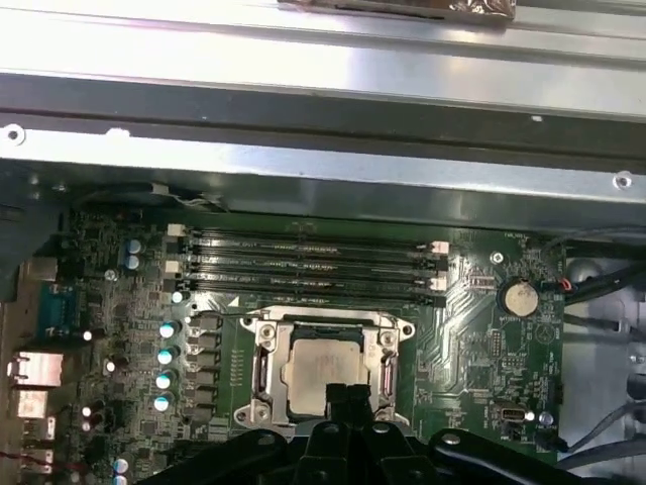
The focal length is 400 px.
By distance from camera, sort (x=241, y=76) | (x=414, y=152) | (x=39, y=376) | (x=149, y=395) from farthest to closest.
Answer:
(x=241, y=76)
(x=149, y=395)
(x=39, y=376)
(x=414, y=152)

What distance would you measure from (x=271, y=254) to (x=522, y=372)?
0.17 m

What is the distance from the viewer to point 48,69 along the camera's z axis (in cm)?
25.9

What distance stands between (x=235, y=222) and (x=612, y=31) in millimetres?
286

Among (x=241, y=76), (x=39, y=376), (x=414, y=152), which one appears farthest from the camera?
(x=241, y=76)

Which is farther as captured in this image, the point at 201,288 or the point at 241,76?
the point at 241,76

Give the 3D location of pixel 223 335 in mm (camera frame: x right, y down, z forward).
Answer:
(-57, 52, 234)

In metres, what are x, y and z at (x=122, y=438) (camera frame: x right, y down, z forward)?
(-0.115, 0.111, 0.230)

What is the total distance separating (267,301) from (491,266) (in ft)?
0.44

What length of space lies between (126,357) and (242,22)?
22.7 centimetres

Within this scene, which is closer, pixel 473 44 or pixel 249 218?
pixel 249 218

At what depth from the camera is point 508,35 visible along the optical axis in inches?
10.69

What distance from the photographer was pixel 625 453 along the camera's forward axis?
7.44 inches

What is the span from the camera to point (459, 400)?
237 mm

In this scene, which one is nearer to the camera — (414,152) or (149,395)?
(414,152)

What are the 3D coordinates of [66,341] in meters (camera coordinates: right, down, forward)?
(-0.142, 0.053, 0.222)

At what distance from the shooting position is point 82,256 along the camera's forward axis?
0.768 ft

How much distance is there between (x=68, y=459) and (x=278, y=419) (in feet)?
0.39

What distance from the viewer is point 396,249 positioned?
0.778 ft

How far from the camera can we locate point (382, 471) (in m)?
0.09

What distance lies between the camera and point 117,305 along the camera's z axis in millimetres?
233

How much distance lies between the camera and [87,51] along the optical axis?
26.2cm
